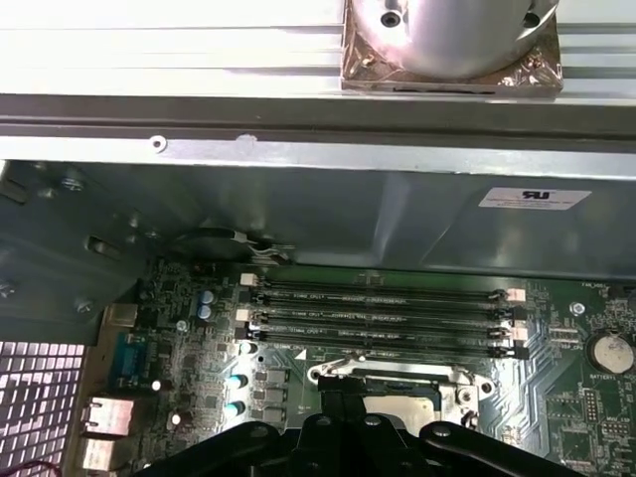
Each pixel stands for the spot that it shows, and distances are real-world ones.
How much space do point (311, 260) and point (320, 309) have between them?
3.0 cm

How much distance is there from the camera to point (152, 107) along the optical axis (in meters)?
0.102

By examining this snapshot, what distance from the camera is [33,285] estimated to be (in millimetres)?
143

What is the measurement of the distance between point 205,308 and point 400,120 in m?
0.176

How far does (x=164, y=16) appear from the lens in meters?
0.339

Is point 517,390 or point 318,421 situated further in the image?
point 517,390

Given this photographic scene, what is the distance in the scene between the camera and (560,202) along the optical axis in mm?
130

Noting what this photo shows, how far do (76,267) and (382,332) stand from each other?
0.158m

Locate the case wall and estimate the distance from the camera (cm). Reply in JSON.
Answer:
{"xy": [298, 209], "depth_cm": 16.3}

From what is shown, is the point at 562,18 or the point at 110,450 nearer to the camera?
the point at 110,450

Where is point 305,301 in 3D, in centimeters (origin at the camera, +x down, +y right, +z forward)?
(3.4, -0.6, 23.5)

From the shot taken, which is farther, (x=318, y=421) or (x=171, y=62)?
(x=171, y=62)

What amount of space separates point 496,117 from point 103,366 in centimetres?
22.3

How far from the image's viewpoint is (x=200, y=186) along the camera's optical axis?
14.7 cm

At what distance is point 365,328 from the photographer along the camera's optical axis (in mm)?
229

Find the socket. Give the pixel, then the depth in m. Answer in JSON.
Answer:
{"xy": [393, 384], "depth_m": 0.216}

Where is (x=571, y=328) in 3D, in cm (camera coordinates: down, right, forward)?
(4.8, 14.5, 22.2)

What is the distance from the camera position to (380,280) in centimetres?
23.6

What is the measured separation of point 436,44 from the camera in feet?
0.878
